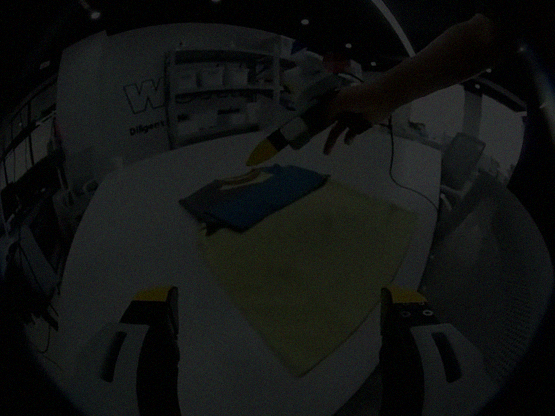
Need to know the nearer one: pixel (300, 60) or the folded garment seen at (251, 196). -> Pixel (300, 60)
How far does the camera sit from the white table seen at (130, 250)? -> 230 mm
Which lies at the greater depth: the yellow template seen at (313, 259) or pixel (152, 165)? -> Pixel (152, 165)
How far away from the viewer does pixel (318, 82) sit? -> 213 mm
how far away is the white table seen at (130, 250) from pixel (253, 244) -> 221 mm
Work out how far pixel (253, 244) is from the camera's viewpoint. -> 259 mm
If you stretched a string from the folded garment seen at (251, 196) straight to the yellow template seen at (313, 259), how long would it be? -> 199 mm
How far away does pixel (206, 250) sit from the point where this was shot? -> 244 mm
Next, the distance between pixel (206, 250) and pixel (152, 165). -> 690 mm
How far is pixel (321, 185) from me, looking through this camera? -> 429 mm
